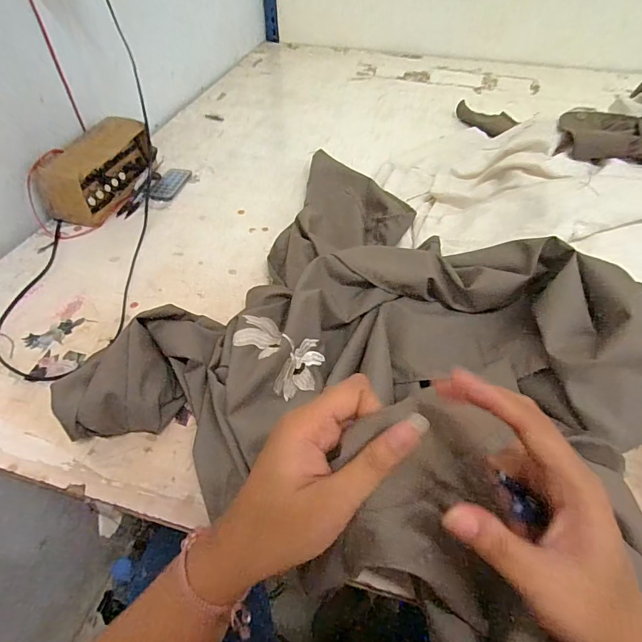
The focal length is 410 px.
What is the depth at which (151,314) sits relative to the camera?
404 mm

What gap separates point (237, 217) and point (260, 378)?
34.0 cm

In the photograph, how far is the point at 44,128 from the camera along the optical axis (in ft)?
1.885

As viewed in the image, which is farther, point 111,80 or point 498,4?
point 498,4

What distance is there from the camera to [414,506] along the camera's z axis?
0.731 ft

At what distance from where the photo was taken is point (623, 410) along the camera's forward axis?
33.5 centimetres

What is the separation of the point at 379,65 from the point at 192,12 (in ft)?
1.464

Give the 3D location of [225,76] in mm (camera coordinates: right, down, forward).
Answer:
(-223, -570, 955)

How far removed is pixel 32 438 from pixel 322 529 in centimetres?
32.1

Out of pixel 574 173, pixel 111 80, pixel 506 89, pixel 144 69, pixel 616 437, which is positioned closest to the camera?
pixel 616 437

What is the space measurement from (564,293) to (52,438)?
19.32 inches

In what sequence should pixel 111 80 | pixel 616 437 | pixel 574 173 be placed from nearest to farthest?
1. pixel 616 437
2. pixel 574 173
3. pixel 111 80

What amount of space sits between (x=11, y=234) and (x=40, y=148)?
130mm

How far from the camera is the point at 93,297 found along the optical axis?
49.9 centimetres

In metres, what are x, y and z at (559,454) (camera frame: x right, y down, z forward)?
(0.118, 0.066, 0.203)

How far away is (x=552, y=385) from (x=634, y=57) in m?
1.026

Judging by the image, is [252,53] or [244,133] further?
[252,53]

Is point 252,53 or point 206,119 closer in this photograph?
point 206,119

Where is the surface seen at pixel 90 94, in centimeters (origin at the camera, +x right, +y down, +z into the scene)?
(-35.0, -34.4, 62.2)

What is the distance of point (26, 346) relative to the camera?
45.3 centimetres

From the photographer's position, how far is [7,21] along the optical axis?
50.0 centimetres

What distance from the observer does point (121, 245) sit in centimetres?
55.8

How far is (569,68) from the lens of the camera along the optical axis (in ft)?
3.274
